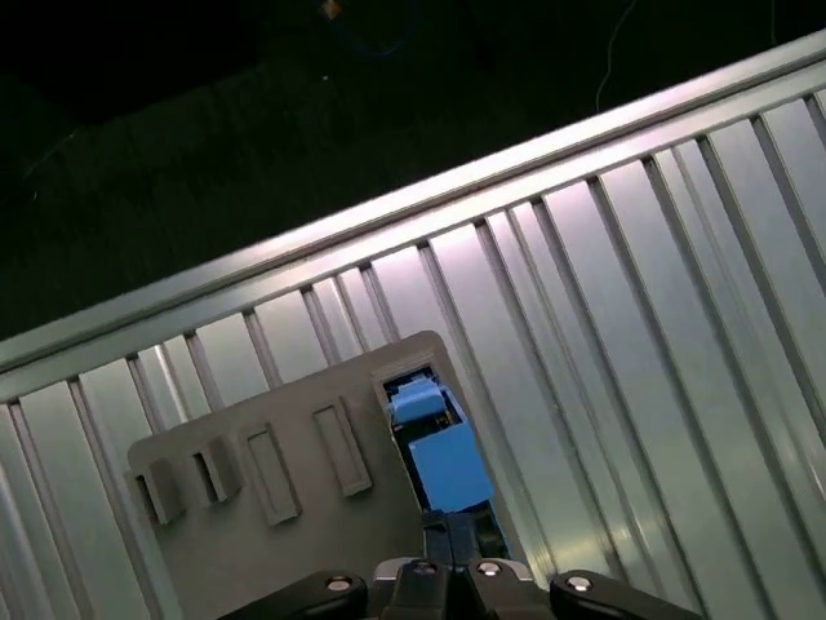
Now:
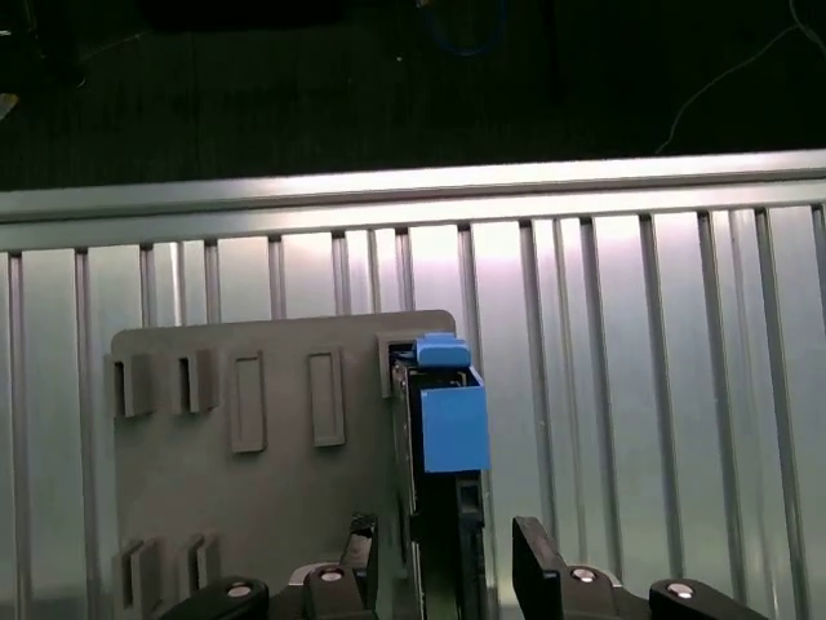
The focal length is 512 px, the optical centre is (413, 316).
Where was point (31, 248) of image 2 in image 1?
[27, 392]
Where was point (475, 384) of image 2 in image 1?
[459, 420]
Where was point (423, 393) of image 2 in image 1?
[411, 446]
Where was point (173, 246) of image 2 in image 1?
[156, 348]
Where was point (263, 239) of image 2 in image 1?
[238, 315]
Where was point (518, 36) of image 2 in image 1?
[432, 20]
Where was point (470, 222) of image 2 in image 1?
[427, 238]
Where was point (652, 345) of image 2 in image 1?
[636, 299]
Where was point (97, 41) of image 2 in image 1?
[36, 154]
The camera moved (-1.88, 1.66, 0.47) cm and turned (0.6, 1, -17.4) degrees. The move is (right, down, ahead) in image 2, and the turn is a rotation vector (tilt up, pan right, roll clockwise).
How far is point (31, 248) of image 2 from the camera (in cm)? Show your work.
Match in image 1: (27, 392)
Lens distortion: small
With the camera's turn undone = (27, 392) rotated by (-0.6, -1, 17.4) degrees = (7, 276)
Disparity in y = 276 - 248 = 28 px
Pixels from centre = 276 - 316 = -40 px
Depth = (focal length * move down - pixels from centre * move ahead) / disparity = (512 * 1.66 - (-40) * 0.47) / 28 = (849.92 - (-18.8)) / 28 = 868.72 / 28 = 31.0 cm
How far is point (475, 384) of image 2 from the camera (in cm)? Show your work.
Match in image 1: (459, 420)
Lens distortion: small
With the camera's turn undone = (459, 420) rotated by (-0.6, -1, 17.4) degrees = (416, 433)
Disparity in x = 416 - 475 = -59 px
Pixels from centre = 416 - 413 = 3 px
Depth = (focal length * move right - pixels from centre * move ahead) / disparity = (512 * (-1.88) - 3 * 0.47) / (-59) = (-962.56 - 1.41) / (-59) = -963.97 / (-59) = 16.3 cm
